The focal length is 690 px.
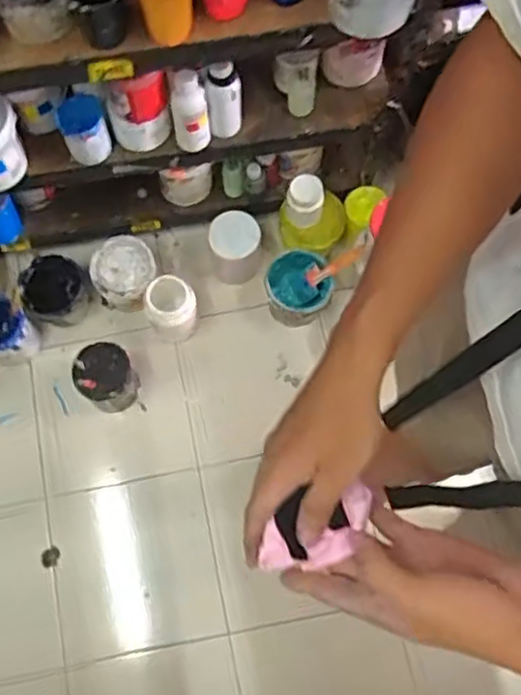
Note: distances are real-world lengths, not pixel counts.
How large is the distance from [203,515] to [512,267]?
845 mm

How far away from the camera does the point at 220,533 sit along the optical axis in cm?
125.9

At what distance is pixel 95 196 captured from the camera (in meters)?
1.267

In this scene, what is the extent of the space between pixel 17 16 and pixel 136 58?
0.513 ft

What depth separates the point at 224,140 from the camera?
1.141 m

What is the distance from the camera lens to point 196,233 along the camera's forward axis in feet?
4.618

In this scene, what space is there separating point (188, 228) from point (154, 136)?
0.312m

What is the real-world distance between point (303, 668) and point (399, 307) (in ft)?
3.261

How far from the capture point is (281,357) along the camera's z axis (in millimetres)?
1369

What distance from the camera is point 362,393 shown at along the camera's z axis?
1.515ft

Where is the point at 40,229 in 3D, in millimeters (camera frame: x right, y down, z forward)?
(-441, -235, 1340)

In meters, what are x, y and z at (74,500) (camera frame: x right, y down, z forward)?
(-0.357, 0.288, 1.304)

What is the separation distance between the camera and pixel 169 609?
4.074 ft

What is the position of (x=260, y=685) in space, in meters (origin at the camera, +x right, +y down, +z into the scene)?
(-0.005, 0.590, 1.243)

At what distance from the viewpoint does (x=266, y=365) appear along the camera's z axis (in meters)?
1.367

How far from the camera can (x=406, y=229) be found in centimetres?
44.3
